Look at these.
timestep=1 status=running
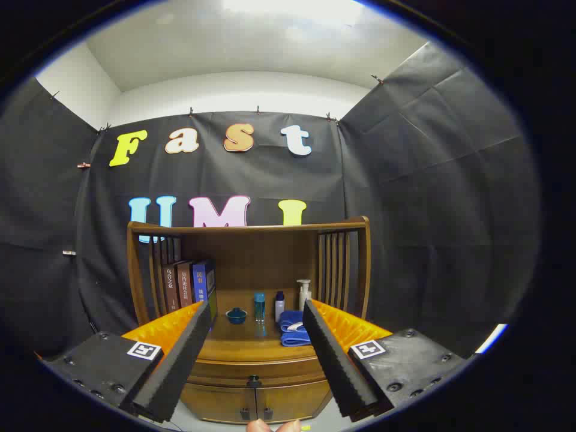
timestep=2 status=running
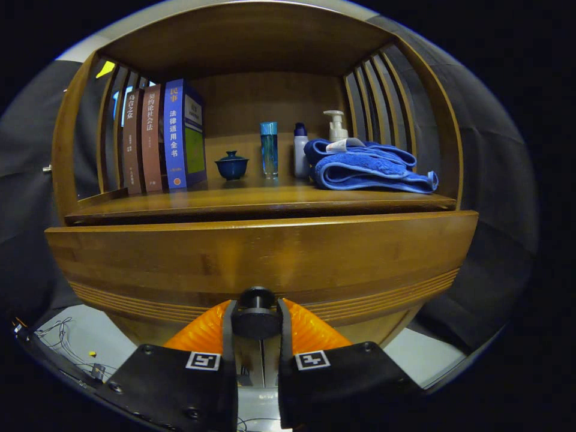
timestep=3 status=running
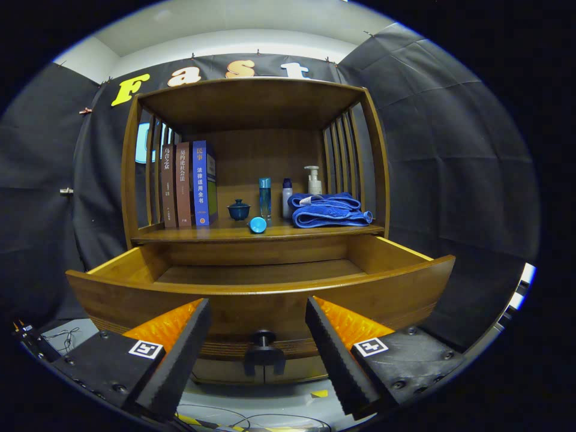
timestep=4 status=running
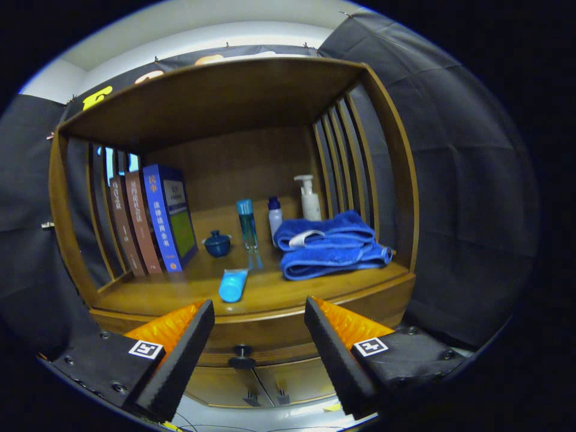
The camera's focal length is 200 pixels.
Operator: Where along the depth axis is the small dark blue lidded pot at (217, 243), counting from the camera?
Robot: 42.2 cm.
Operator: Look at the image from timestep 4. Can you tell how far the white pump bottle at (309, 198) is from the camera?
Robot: 47.6 cm.
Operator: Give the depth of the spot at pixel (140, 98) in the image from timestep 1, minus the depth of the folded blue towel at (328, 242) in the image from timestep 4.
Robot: 84.2 cm.
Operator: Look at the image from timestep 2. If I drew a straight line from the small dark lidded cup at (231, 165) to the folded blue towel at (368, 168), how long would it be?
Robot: 26.7 cm.
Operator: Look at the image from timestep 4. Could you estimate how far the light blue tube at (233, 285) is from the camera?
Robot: 24.3 cm.
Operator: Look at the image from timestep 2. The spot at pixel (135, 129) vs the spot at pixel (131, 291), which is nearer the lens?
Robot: The spot at pixel (131, 291).
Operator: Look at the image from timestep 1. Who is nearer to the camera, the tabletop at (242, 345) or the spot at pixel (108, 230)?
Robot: The tabletop at (242, 345).
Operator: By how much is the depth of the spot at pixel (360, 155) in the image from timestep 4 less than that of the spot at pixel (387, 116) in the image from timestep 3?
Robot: 47.3 cm.
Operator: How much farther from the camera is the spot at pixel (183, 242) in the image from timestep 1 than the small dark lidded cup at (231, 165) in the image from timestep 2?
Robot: 29.0 cm.
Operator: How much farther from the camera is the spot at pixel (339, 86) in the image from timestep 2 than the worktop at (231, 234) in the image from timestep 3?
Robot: 8.2 cm.
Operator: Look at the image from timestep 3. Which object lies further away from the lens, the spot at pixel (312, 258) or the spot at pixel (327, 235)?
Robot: The spot at pixel (312, 258).
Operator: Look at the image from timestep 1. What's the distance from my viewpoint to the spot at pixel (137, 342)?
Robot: 4.9 cm.
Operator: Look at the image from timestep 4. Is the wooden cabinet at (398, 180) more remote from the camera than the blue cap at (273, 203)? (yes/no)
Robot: No.
